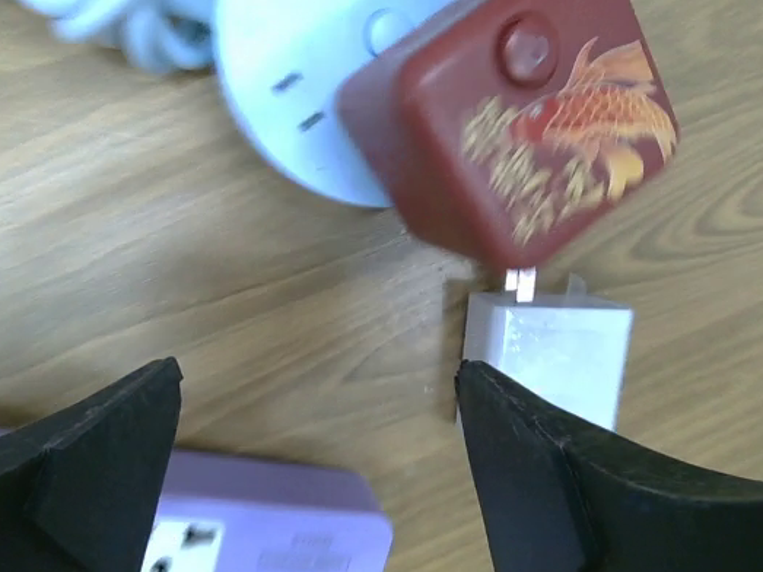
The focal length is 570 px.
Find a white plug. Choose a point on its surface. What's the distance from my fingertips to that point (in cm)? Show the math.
Where the fingertips would meet: pixel (318, 371), depth ≈ 14.9 cm
White plug: pixel (562, 345), depth ≈ 19.9 cm
Forward = object depth − fingertip depth = 19.9 − 14.9 = 5.0 cm
Right of the fingertips ≈ 8.3 cm
Down from the fingertips ≈ -0.4 cm
Straight-line distance = √(forward² + right² + down²) = √(5.0² + 8.3² + (-0.4)²) = 9.7 cm
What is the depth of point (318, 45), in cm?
16.1
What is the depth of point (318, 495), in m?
0.202
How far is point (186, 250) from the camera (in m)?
0.201
